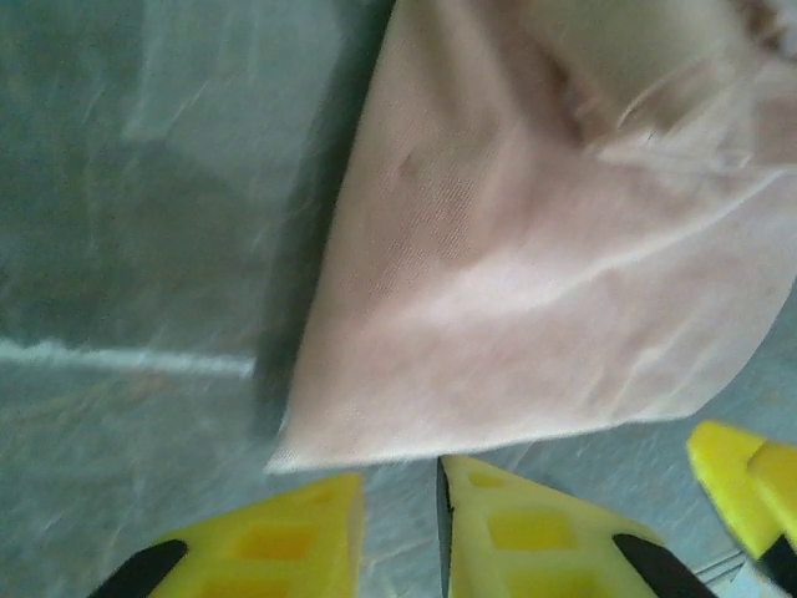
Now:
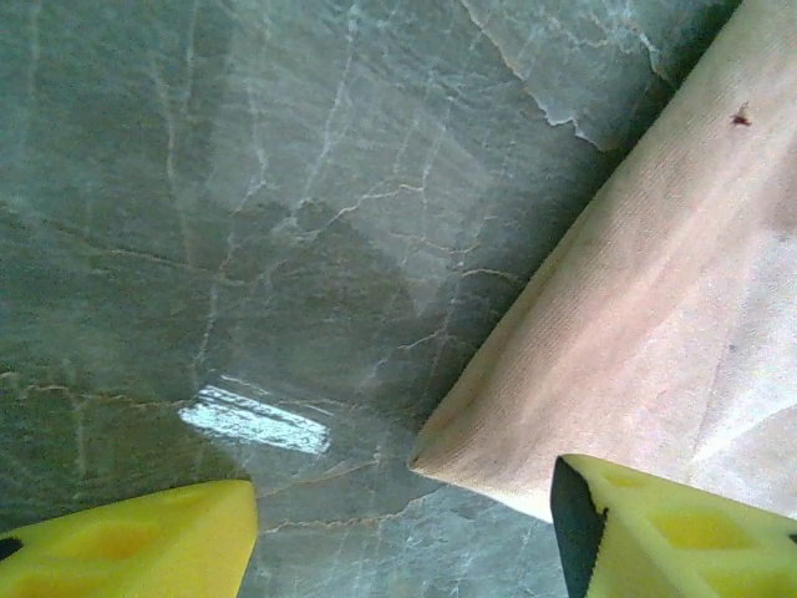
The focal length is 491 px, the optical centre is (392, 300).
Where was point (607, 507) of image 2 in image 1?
on the gripper
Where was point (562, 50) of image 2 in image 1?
out of view
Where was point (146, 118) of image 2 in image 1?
out of view
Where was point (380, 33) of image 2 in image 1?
out of view
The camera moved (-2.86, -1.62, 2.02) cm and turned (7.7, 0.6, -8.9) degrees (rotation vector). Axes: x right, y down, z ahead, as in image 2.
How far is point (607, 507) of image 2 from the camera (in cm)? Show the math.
Match in image 1: it moves with the camera, so can't triangulate
Depth by eye ≈ 7.1 cm
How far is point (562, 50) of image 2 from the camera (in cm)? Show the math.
Match in image 1: out of view, so can't triangulate
Depth by eye ≈ 8.7 cm
